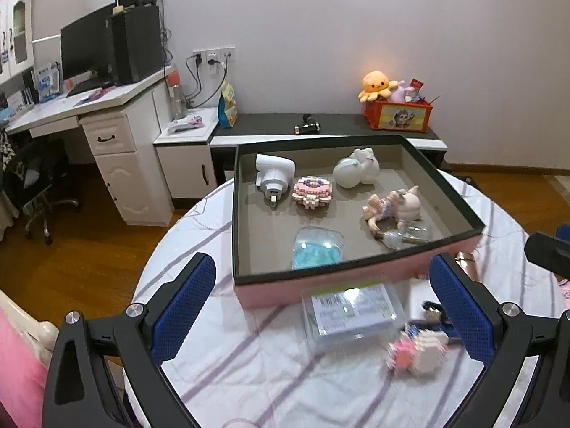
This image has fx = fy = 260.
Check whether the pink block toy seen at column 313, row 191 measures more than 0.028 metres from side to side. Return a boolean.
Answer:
True
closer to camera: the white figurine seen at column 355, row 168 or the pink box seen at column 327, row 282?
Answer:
The pink box
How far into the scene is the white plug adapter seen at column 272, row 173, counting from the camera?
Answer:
Approx. 34.6 centimetres
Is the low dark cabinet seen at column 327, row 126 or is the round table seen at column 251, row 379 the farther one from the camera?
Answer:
The low dark cabinet
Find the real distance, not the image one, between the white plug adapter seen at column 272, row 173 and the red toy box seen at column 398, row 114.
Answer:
Approx. 108.8 centimetres
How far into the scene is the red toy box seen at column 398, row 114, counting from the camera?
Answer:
Approx. 127.1 centimetres
